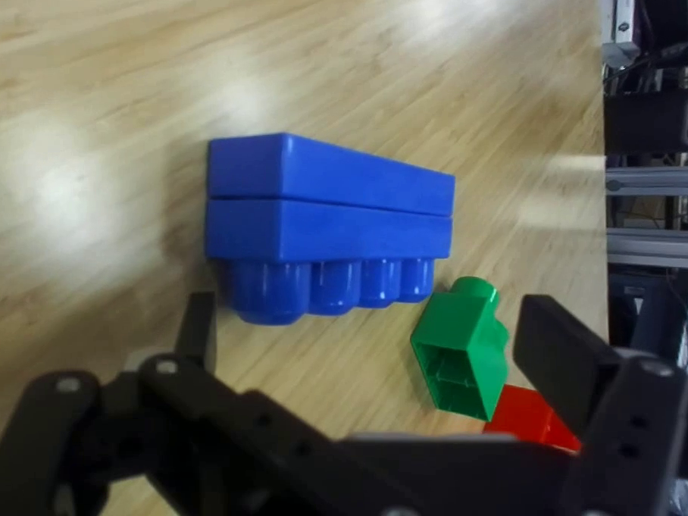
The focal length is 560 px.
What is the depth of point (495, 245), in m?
0.42
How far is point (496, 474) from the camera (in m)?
0.09
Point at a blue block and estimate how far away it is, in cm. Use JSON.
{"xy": [287, 166], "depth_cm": 16.9}
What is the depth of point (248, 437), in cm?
8.6
